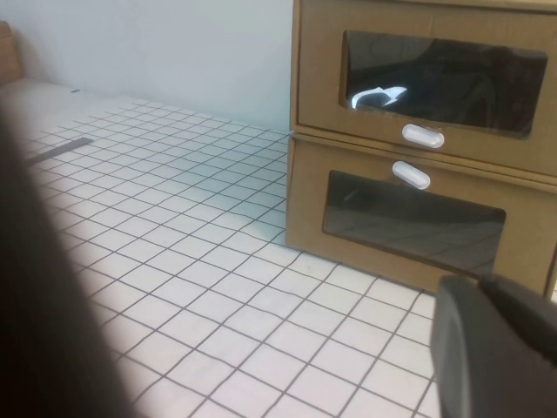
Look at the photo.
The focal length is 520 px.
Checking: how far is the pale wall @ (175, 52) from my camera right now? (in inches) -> About 43.4 inches.
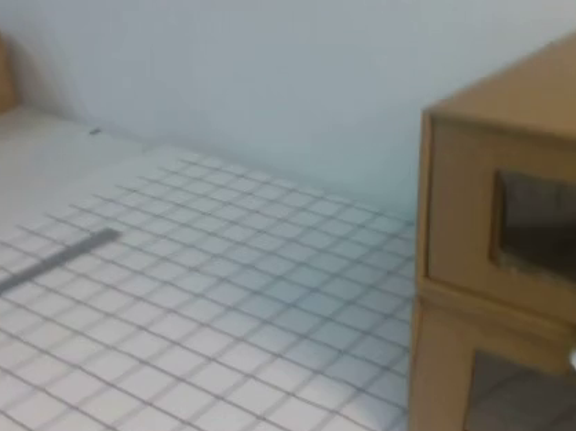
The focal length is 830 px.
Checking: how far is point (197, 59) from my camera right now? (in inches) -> About 47.2 inches.
